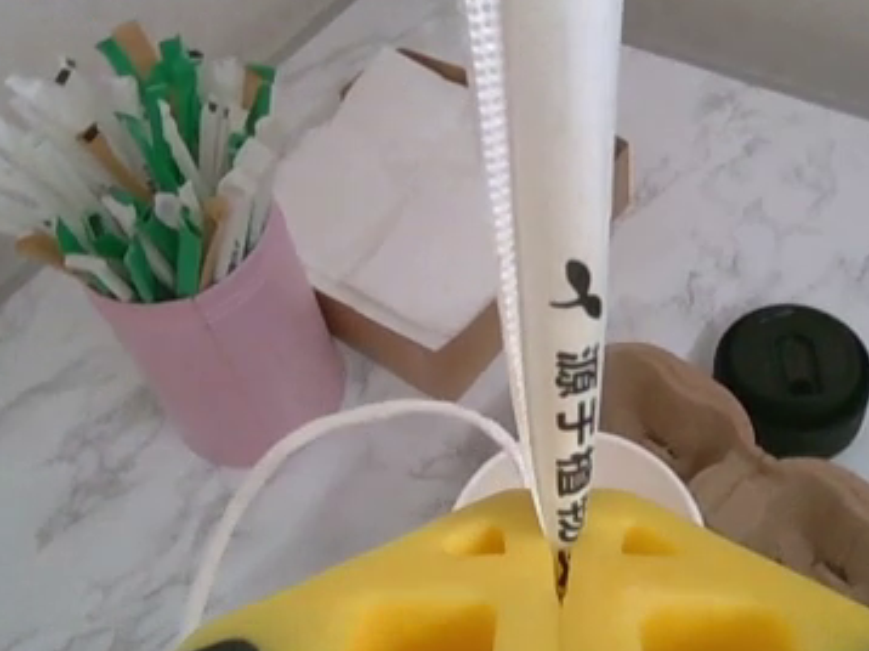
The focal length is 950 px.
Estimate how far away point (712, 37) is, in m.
0.836
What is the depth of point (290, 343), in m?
0.514
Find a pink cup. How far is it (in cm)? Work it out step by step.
Pixel: (236, 358)
Edges: (152, 386), (318, 312)
Span in pixels = √((318 − 152)² + (386 − 312)²) = 182 px
True span ≈ 9.5 cm
Depth = focal length × true span ÷ span in pixels = 950 × 9.5 ÷ 182 = 49.6 cm
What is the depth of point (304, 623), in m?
0.067
